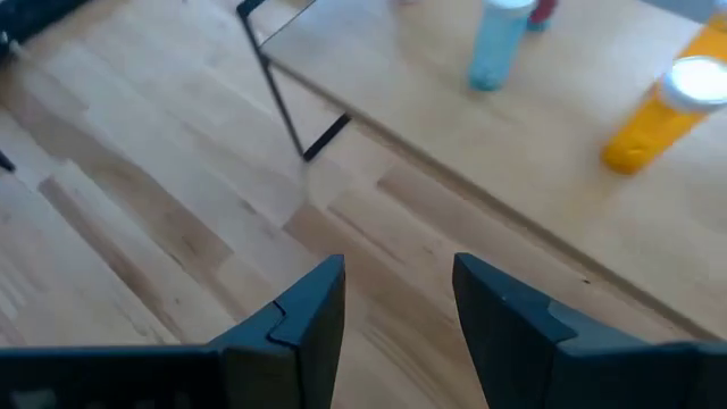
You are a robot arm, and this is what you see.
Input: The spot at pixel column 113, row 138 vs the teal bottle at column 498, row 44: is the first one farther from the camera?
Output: yes
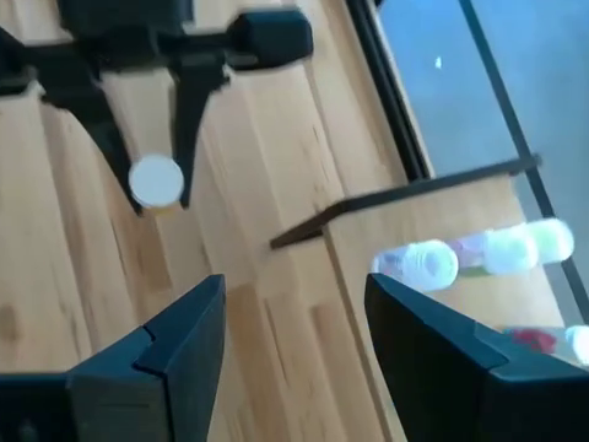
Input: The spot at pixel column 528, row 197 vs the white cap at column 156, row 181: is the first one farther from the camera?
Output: yes
